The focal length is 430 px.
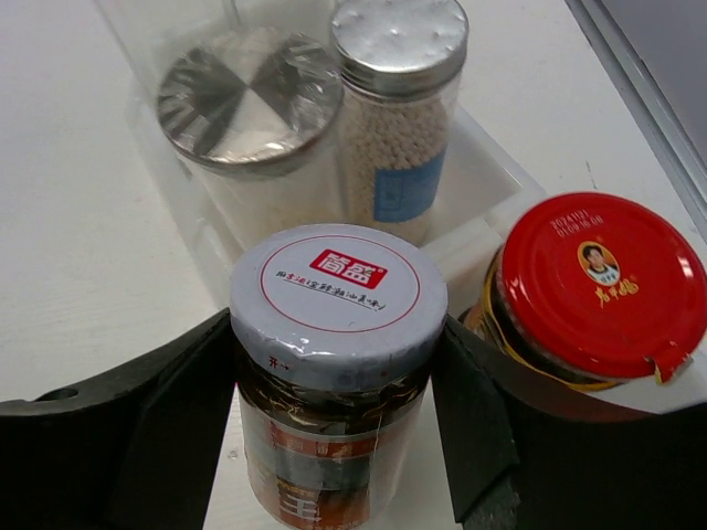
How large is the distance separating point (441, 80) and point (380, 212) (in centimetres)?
8.3

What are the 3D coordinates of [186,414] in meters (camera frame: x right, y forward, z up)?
(-0.038, 0.098, -0.033)

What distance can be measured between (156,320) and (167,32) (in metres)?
0.289

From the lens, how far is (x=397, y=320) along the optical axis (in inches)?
4.32

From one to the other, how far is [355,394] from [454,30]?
147 millimetres

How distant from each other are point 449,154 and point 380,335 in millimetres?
256

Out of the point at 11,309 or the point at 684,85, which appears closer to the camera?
the point at 11,309

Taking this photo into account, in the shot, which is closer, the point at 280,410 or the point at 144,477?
the point at 144,477

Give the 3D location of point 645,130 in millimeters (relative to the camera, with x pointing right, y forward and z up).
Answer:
(242, 355, 117)

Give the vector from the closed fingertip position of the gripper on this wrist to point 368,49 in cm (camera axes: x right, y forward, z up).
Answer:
(1.2, 2.0, 10.4)

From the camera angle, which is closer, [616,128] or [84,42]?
[616,128]

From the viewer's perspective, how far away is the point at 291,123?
165 mm

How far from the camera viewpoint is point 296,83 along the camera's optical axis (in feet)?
0.563

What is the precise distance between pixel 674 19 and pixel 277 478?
490 mm

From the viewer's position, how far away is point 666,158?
0.344 metres

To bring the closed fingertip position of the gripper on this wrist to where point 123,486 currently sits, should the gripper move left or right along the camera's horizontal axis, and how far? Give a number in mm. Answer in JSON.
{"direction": "left", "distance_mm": 32}

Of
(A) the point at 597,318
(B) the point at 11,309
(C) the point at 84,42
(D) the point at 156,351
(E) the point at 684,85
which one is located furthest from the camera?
(C) the point at 84,42

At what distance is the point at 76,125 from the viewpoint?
0.360m

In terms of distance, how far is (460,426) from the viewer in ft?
0.346

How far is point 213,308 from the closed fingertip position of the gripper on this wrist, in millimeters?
162

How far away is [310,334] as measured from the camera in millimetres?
103

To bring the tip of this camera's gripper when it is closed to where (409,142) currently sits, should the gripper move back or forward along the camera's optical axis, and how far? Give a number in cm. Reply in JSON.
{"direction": "forward", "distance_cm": 4.4}

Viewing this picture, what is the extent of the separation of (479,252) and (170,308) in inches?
8.09

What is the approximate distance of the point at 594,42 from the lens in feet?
1.301

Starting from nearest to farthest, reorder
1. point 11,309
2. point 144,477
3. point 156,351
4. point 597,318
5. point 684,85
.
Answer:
1. point 144,477
2. point 156,351
3. point 597,318
4. point 11,309
5. point 684,85

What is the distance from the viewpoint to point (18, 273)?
30.3cm

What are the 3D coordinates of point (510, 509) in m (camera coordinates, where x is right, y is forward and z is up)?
(0.027, 0.075, -0.042)
